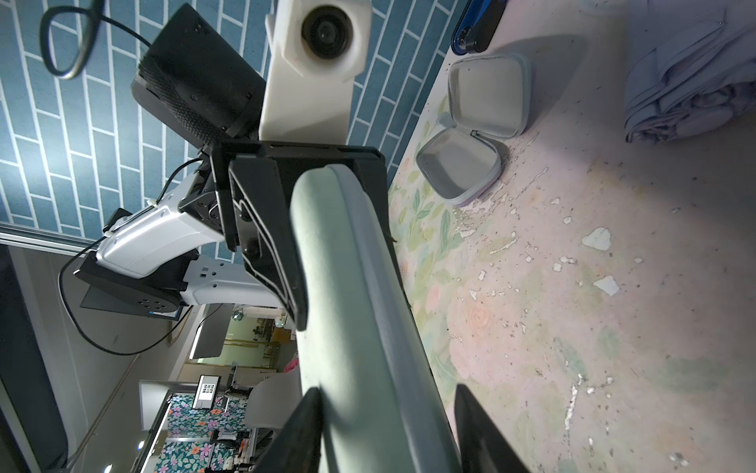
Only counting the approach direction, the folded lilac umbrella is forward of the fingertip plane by 12 centimeters.
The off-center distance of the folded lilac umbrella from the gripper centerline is 18 centimeters to the right.
